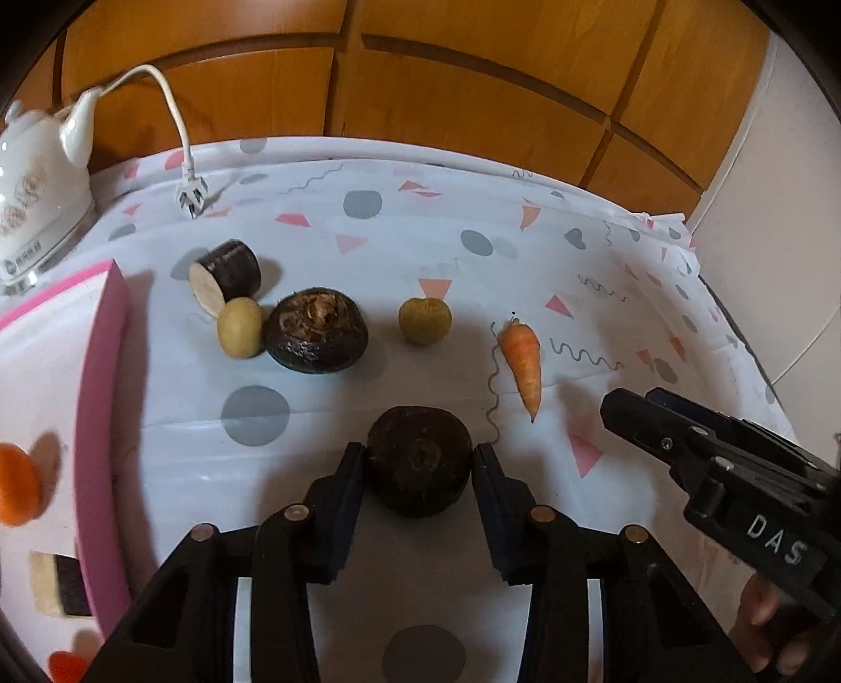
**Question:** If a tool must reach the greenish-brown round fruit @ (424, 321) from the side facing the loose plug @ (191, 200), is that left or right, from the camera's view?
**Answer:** Left

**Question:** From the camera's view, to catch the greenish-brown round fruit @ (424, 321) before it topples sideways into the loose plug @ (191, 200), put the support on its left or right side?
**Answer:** Left

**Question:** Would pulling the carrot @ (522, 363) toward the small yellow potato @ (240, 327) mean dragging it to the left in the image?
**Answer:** Yes

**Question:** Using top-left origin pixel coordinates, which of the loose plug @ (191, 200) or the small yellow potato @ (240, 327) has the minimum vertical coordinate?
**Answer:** The loose plug

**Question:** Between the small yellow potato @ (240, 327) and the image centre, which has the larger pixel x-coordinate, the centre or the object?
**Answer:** The centre

